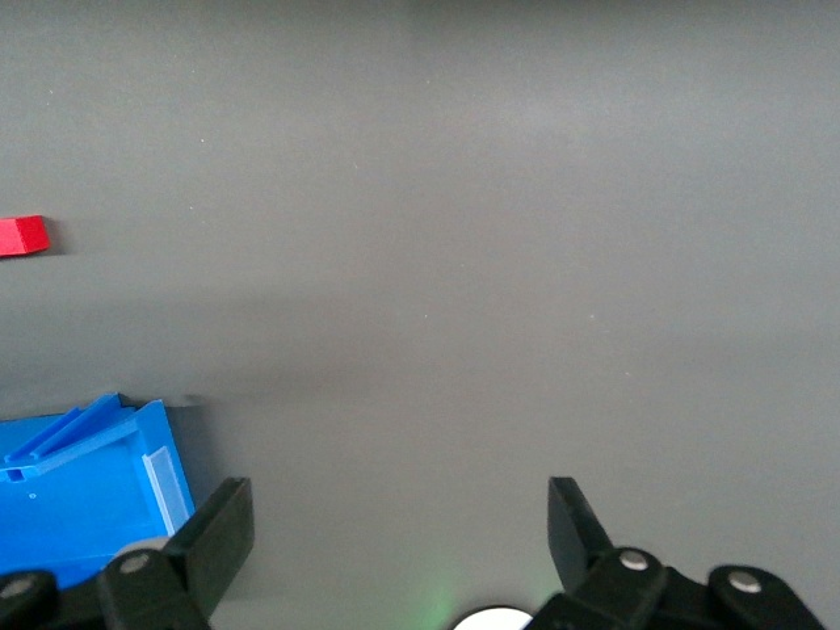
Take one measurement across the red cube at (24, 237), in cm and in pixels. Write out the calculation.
Physical size ≈ 4.0 cm
Endpoints: (22, 215), (26, 255)
Size in the image = √((26 - 22)² + (255 - 215)²) = 40 px
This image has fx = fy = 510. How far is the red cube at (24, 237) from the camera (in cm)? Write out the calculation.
Depth = focal length · physical size / size in the image = 510 · 4.0 / 40 = 51.0 cm
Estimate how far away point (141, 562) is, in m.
0.106
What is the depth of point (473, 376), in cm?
60.0
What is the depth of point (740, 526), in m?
0.679
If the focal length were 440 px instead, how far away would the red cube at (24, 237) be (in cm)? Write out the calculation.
Depth = focal length · physical size / size in the image = 440 · 4.0 / 40 = 44.0 cm
